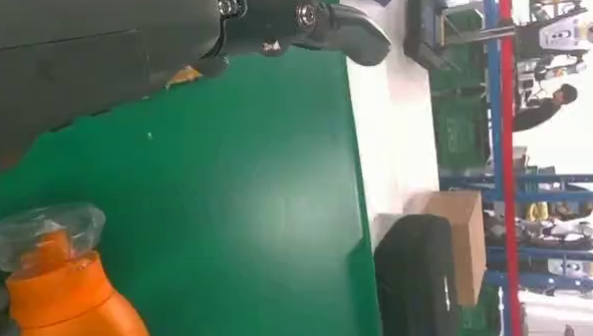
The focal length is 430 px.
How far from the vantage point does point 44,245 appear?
0.728ft

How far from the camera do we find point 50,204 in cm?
27.4

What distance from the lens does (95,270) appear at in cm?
23.3

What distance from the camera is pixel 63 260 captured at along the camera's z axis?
8.83 inches
